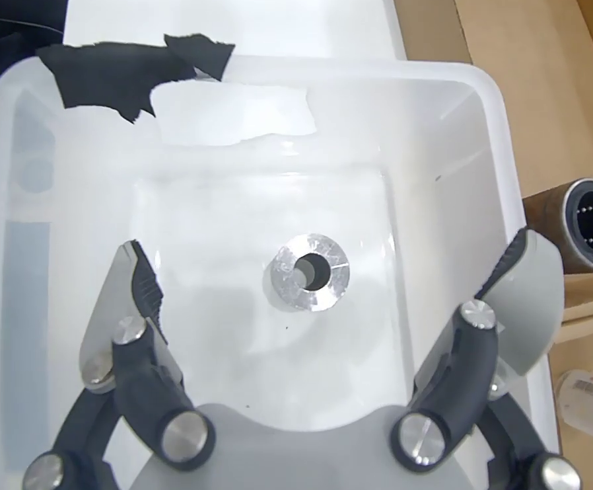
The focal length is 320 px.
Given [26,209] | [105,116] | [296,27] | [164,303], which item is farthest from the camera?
[296,27]

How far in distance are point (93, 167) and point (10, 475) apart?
5.98 inches

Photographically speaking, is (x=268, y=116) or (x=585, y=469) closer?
(x=268, y=116)

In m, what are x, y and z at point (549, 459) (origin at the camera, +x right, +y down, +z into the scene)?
(0.057, 0.049, 0.068)

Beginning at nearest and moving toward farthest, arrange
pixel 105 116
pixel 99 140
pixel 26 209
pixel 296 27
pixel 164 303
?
pixel 26 209, pixel 105 116, pixel 99 140, pixel 164 303, pixel 296 27

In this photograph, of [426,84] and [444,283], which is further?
[444,283]

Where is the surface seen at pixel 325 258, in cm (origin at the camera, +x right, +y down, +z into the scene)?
(1.3, 0.6, 15.7)

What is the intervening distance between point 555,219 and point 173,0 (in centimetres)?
29.3

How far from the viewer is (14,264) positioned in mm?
110

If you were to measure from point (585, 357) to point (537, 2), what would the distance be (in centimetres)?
31.0

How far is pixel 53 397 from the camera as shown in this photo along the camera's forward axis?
18.5cm

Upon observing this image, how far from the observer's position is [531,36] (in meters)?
0.243

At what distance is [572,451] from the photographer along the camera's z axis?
20.5 centimetres

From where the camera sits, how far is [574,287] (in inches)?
8.37

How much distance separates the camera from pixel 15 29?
36.5 centimetres

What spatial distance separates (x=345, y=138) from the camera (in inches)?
6.92

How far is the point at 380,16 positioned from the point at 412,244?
0.613 ft

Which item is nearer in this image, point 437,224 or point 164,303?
point 437,224

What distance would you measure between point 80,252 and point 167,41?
0.466 feet

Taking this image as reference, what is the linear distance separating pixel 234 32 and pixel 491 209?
216mm

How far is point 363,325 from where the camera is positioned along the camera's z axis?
20.8 centimetres

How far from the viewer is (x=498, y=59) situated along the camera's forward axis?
0.236m

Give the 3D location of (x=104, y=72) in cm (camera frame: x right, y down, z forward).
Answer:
(-7.2, -6.4, 11.4)
